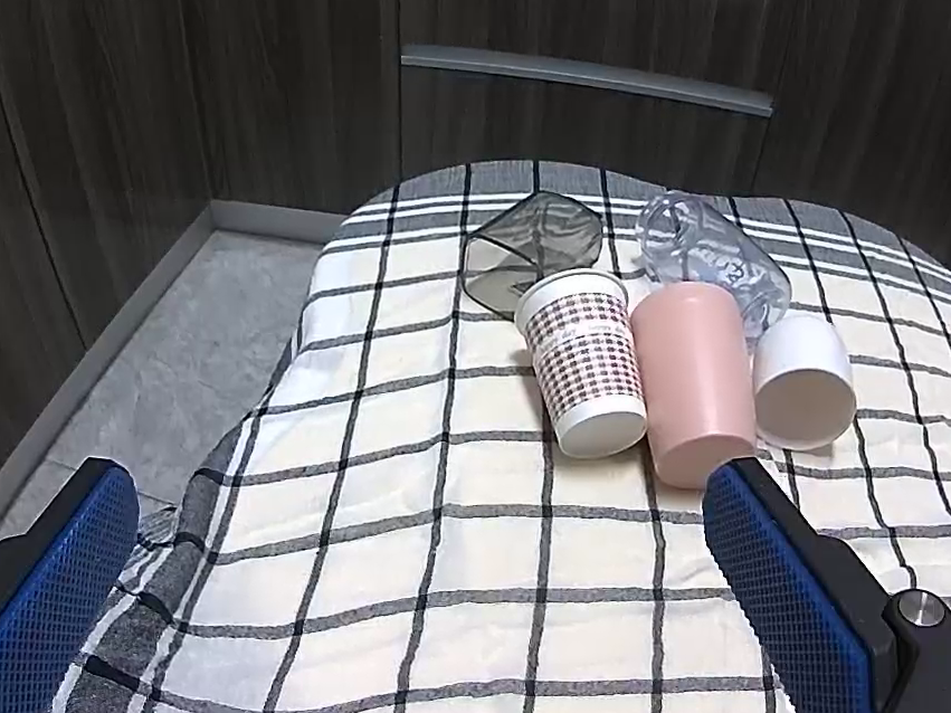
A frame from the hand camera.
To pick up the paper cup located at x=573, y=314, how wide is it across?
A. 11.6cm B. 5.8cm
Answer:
B
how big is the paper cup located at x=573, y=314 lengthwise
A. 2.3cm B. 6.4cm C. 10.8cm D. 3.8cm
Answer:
C
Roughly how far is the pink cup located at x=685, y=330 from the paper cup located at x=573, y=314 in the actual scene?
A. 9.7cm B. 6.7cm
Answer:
B
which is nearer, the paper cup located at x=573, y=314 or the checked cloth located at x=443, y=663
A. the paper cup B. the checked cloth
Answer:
B
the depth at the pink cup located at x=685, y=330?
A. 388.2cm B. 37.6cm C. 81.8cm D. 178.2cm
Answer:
B
